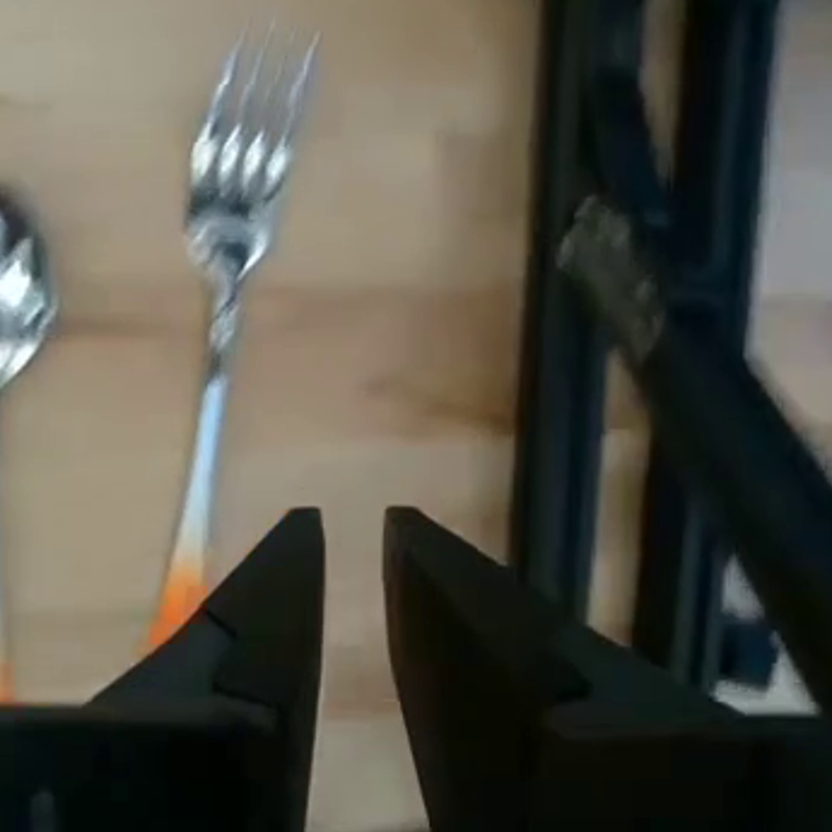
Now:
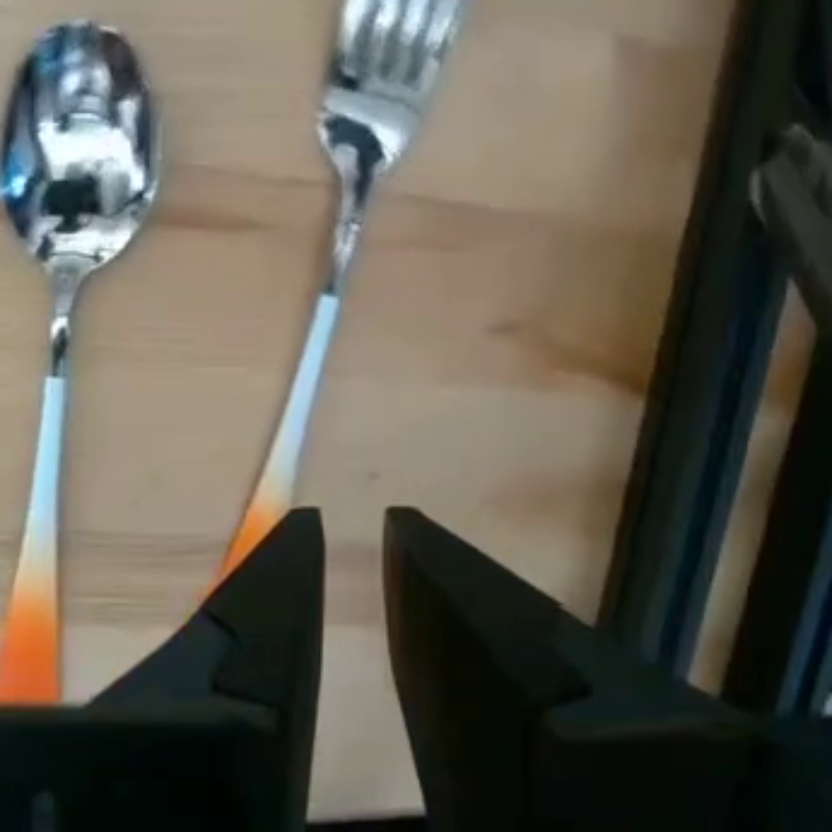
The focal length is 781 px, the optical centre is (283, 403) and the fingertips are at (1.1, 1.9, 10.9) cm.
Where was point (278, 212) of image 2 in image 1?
[163, 313]
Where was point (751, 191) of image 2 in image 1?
[561, 255]
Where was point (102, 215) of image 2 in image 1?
[6, 339]
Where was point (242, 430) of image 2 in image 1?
[154, 503]
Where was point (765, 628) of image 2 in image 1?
[655, 625]
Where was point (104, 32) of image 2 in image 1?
out of view
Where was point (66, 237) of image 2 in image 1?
out of view
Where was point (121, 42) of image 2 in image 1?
[8, 193]
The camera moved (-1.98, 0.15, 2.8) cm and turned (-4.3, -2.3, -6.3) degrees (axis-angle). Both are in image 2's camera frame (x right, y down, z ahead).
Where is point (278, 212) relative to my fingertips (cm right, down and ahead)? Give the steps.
In image 1: (163, 313)
Lens distortion: small
With the camera's turn undone = (163, 313) rotated by (4.3, 2.3, 6.3) degrees = (207, 243)
Parallax in x = 207 - 278 = -71 px
Pixels from centre = 207 - 283 = -76 px
Depth = (focal length * move right - pixels from centre * move ahead) / parallax = (781 * (-1.98) - (-76) * 2.8) / (-71) = (-1546.38 - (-212.8)) / (-71) = -1333.58 / (-71) = 18.8 cm
Right of the camera = (x - centre x) * depth / focal length = (278 - 283) * 18.8 / 781 = -0.1 cm
Down from the camera = (y - centre y) * depth / focal length = (212 - 403) * 18.8 / 781 = -4.6 cm
Offset = (right, down, depth) - fingertips = (-0.1, -4.6, 18.8) - (1.1, 1.9, 10.9) = (-1.2, -6.5, 7.9) cm
Would the fingertips close on that exact spot? no
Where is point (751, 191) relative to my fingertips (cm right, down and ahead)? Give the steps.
In image 1: (561, 255)
Lens distortion: small
With the camera's turn undone = (561, 255) rotated by (4.3, 2.3, 6.3) degrees = (620, 225)
Parallax in x = 620 - 751 = -131 px
Pixels from centre = 620 - 283 = 337 px
Depth = (focal length * move right - pixels from centre * move ahead) / parallax = (781 * (-1.98) - 337 * 2.8) / (-131) = (-1546.38 - 943.6) / (-131) = -2489.98 / (-131) = 19.0 cm
Right of the camera = (x - centre x) * depth / focal length = (751 - 283) * 19.0 / 781 = 11.4 cm
Down from the camera = (y - centre y) * depth / focal length = (191 - 403) * 19.0 / 781 = -5.2 cm
Offset = (right, down, depth) - fingertips = (11.4, -5.2, 19.0) - (1.1, 1.9, 10.9) = (10.3, -7.1, 8.1) cm
Would the fingertips close on that exact spot? no
